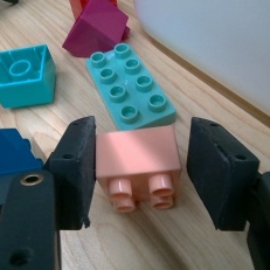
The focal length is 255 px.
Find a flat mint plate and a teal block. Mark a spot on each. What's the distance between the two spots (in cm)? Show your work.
Flat mint plate: pixel (130, 89), depth ~ 14.5 cm
Teal block: pixel (21, 76), depth ~ 14.7 cm
Difference in the image plane ~ 6.3 cm
Depth difference = 14.7 - 14.5 = 0.2 cm
Straight-line distance = sqrt(difference in the image plane**2 + depth difference**2) = sqrt(6.3**2 + 0.2**2) = 6.3 cm
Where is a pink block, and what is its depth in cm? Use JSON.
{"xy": [138, 154], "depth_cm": 8.6}
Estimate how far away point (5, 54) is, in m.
0.157
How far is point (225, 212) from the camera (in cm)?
7.5
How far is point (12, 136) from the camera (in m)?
0.129
